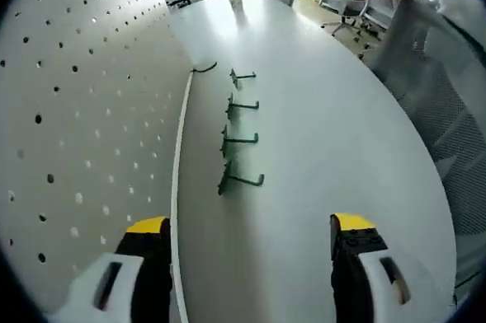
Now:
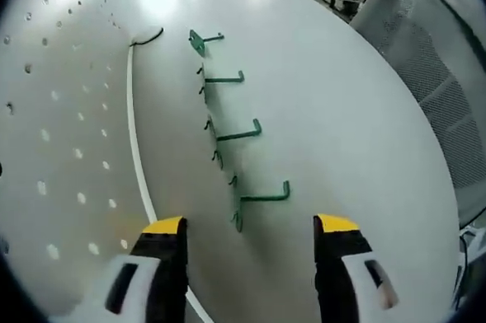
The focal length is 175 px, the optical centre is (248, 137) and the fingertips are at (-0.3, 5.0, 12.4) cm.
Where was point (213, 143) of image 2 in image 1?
[224, 142]
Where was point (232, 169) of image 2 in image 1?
[229, 159]
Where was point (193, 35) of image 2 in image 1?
[233, 72]
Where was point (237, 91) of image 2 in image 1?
[250, 115]
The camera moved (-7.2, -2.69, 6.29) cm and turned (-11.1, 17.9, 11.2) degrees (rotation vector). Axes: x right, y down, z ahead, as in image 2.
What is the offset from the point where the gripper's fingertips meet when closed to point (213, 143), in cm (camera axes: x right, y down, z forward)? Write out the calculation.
Same point in image 1: (224, 142)
Lens distortion: small
Corrected for the turn = (224, 142) rotated by (11.1, -17.9, -11.2) degrees = (161, 117)
Parallax in x = 161 − 213 = -52 px
Pixels from centre = 161 − 248 = -87 px
Depth = (focal length × move right − pixels from centre × move ahead) ÷ parallax = (175 × (-7.2) − (-87) × 6.29) ÷ (-52) = (-1260 − (-547.23)) ÷ (-52) = -712.77 ÷ (-52) = 13.7 cm
Right of the camera = (x − centre x) × depth ÷ focal length = (213 − 248) × 13.7 ÷ 175 = -2.7 cm
Down from the camera = (y − centre y) × depth ÷ focal length = (143 − 137) × 13.7 ÷ 175 = 0.5 cm
Offset = (right, down, depth) − fingertips = (-2.7, 0.5, 13.7) − (-0.3, 5.0, 12.4) = (-2.4, -4.5, 1.3) cm
Between the fingers? no
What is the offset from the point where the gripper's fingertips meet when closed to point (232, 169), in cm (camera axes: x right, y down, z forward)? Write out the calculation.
Same point in image 1: (229, 159)
Lens distortion: small
Corrected for the turn = (229, 159) rotated by (11.1, -17.9, -11.2) degrees = (172, 135)
Parallax in x = 172 − 232 = -60 px
Pixels from centre = 172 − 248 = -76 px
Depth = (focal length × move right − pixels from centre × move ahead) ÷ parallax = (175 × (-7.2) − (-76) × 6.29) ÷ (-60) = (-1260 − (-478.04)) ÷ (-60) = -781.96 ÷ (-60) = 13.0 cm
Right of the camera = (x − centre x) × depth ÷ focal length = (232 − 248) × 13.0 ÷ 175 = -1.2 cm
Down from the camera = (y − centre y) × depth ÷ focal length = (169 − 137) × 13.0 ÷ 175 = 2.4 cm
Offset = (right, down, depth) − fingertips = (-1.2, 2.4, 13.0) − (-0.3, 5.0, 12.4) = (-0.9, -2.6, 0.6) cm
Between the fingers? no
